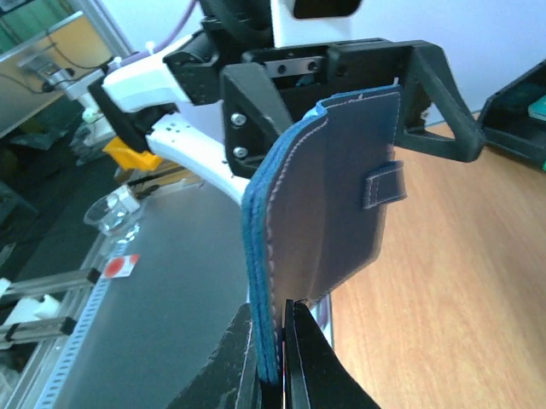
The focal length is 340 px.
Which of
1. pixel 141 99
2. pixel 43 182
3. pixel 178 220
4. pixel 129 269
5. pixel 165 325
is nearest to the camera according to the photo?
pixel 141 99

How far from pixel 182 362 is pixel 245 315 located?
48.8 cm

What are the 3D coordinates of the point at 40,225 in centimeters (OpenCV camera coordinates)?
(-214.1, 21.8, 309.0)

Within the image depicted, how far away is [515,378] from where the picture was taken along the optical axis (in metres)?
0.34

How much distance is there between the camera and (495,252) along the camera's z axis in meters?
0.43

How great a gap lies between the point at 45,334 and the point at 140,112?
487mm

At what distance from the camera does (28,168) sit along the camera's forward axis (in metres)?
4.44

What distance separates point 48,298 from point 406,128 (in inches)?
31.60

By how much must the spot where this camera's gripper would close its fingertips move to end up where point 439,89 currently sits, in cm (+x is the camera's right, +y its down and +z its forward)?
(9.3, -9.7, 9.0)

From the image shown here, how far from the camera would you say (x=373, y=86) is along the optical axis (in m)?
0.21

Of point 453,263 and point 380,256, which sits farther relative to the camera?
point 380,256

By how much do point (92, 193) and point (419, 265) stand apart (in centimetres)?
323.5

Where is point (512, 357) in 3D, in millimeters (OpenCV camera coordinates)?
(255, 164, 350)

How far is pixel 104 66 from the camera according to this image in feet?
2.60

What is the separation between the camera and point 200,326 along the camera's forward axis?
53.4cm

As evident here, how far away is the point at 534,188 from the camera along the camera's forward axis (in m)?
0.47

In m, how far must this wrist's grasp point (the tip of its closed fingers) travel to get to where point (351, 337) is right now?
0.38

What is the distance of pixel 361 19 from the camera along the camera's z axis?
0.59 metres

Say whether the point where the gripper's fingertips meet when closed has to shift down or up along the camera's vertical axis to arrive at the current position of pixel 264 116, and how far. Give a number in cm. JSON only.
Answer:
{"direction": "up", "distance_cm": 7.4}

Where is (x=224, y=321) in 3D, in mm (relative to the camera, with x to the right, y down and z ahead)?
(-72, 187, 523)

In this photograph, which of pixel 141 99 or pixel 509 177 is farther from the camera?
pixel 509 177

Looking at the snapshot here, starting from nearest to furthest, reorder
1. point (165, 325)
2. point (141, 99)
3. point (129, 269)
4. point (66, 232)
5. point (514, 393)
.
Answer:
1. point (514, 393)
2. point (141, 99)
3. point (165, 325)
4. point (129, 269)
5. point (66, 232)

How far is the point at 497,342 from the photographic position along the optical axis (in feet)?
1.20

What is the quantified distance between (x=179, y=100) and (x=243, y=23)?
0.16 meters

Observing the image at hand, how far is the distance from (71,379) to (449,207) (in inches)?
26.75

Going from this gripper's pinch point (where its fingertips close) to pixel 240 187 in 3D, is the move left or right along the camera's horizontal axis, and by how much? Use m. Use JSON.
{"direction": "left", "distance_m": 0.042}

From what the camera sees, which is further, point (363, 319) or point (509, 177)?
point (509, 177)
